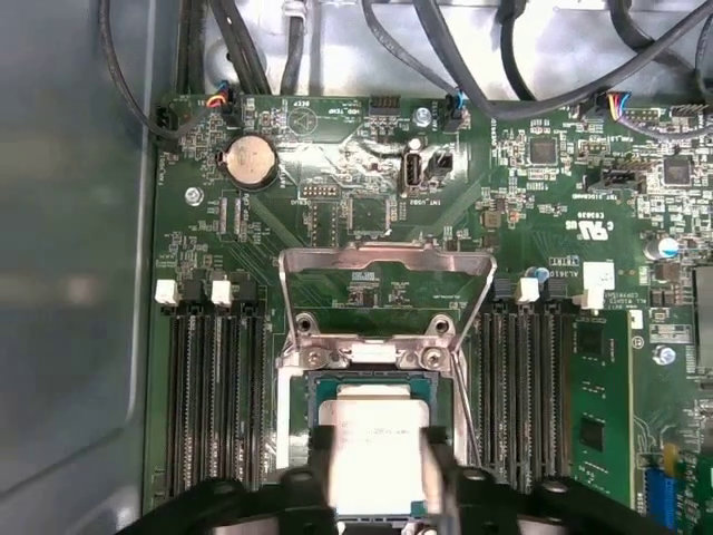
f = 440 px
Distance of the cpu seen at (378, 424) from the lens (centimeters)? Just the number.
16.0

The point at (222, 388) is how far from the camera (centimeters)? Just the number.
17.4

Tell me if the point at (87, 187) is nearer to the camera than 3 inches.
no

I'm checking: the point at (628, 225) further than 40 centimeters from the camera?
no

